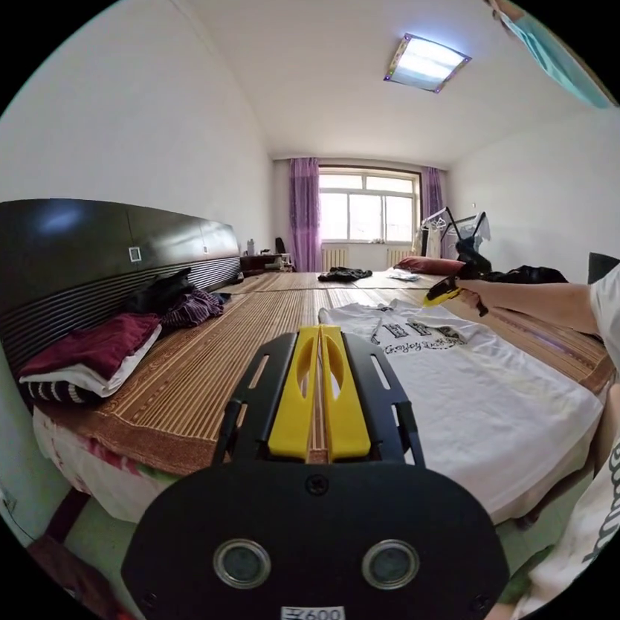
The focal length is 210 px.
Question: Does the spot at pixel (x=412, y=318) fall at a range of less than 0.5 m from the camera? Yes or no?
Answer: no

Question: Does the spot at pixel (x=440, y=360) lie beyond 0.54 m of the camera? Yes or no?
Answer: yes

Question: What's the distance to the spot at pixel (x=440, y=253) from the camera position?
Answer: 5.33 m

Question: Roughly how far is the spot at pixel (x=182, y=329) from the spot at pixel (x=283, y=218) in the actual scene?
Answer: 6.49 m

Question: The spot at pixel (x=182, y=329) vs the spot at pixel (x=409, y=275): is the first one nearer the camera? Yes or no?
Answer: yes

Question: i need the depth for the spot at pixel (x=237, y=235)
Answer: 4.03 m

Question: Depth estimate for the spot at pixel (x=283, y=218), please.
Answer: 6.75 m

